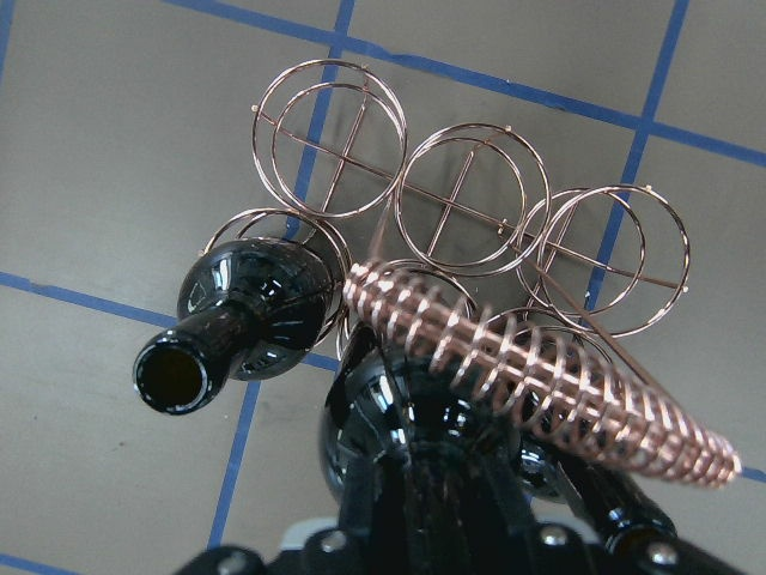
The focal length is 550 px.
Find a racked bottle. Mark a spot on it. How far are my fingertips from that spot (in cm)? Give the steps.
Where the fingertips would meet: pixel (427, 492), depth ≈ 16.0 cm
Racked bottle: pixel (256, 296), depth ≈ 24.2 cm
Ahead = object depth − fingertip depth = 24.2 − 16.0 = 8.2 cm
Right of the fingertips ≈ -6.9 cm
Down from the fingertips ≈ -5.5 cm
Straight-line distance = √(ahead² + right² + down²) = √(8.2² + (-6.9)² + (-5.5)²) = 12.0 cm
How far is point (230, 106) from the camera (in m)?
0.410
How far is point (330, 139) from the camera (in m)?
0.412
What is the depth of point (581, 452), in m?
0.131
